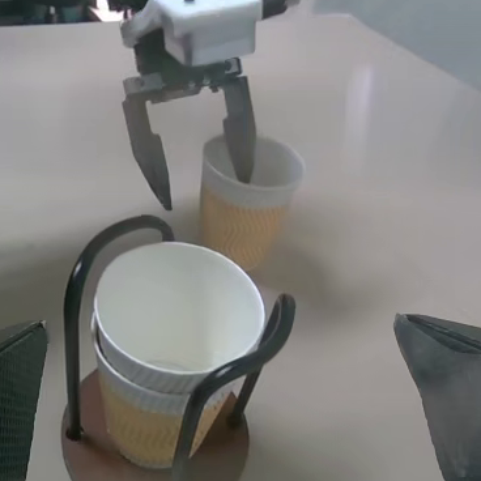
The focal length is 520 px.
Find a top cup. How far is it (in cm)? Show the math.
Position in the image: (178, 309)
Opposite edges: (107, 357), (237, 267)
Apparent size = √((237 − 107)² + (357 − 267)²) = 158 px
Real size ≈ 7.0 cm
Depth = focal length × real size ÷ apparent size = 520 × 7.0 ÷ 158 = 23.0 cm
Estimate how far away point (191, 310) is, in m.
0.237
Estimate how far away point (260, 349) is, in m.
0.187
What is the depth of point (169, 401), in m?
0.208
